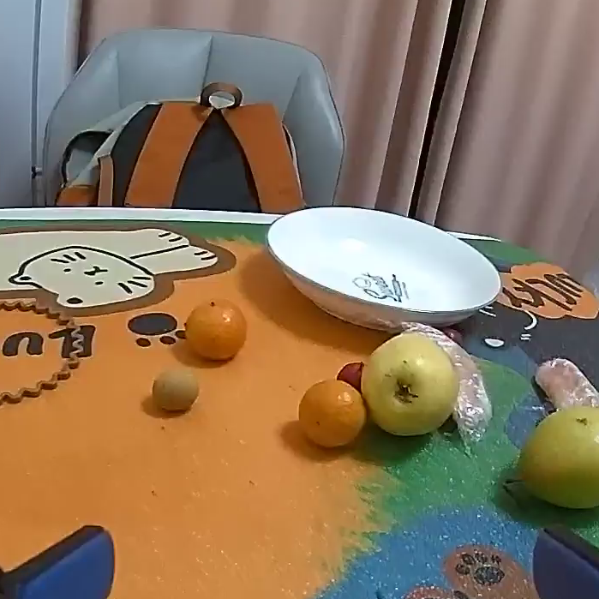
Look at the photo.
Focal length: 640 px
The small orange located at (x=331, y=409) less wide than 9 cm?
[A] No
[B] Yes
B
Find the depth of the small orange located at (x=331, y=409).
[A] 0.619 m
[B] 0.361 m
B
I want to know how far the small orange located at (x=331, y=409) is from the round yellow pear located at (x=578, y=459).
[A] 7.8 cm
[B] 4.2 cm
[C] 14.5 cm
C
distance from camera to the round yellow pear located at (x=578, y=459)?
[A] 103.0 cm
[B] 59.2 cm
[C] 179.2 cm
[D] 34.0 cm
D
